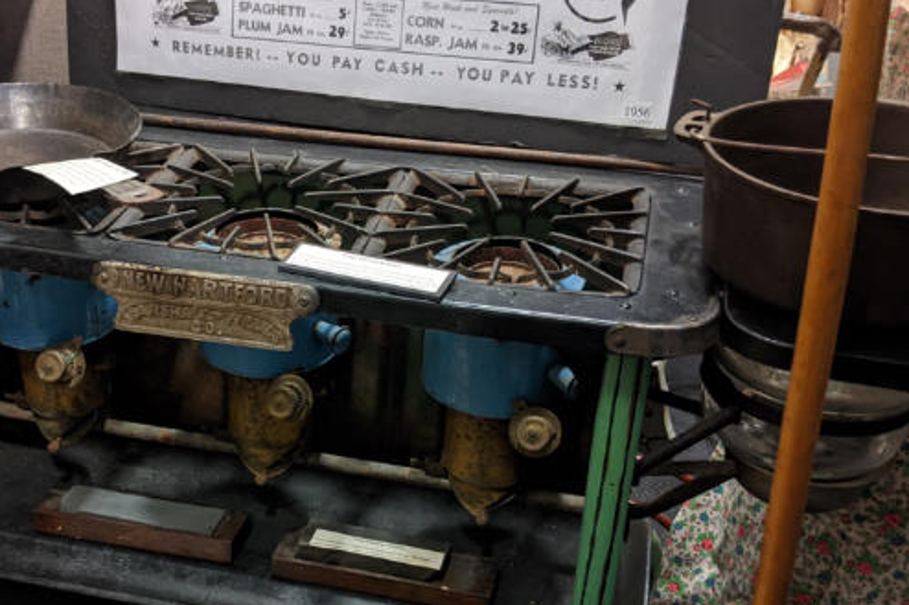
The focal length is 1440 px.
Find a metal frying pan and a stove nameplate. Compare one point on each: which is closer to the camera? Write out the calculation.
Metal frying pan: at (8, 138), depth: about 150.2 cm
Stove nameplate: at (205, 304), depth: about 129.5 cm
Comparison: 129.5 < 150.2
Closer: stove nameplate
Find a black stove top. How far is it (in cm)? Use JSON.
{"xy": [339, 203], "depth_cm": 144.6}
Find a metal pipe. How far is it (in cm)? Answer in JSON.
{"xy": [229, 447], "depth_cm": 162.4}
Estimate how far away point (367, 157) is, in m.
1.53
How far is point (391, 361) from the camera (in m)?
1.58
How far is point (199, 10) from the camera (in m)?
1.57
